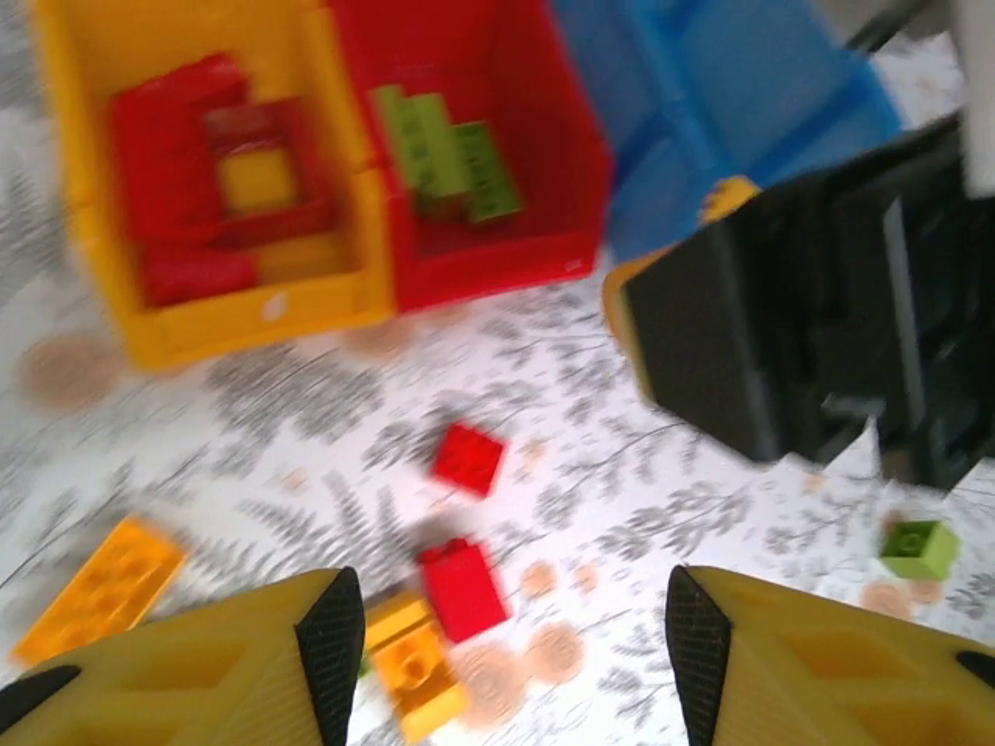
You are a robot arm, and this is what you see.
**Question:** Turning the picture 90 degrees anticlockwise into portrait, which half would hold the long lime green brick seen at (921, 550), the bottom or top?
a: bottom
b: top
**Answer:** b

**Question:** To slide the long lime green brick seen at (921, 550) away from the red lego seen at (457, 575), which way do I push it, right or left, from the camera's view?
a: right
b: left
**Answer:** a

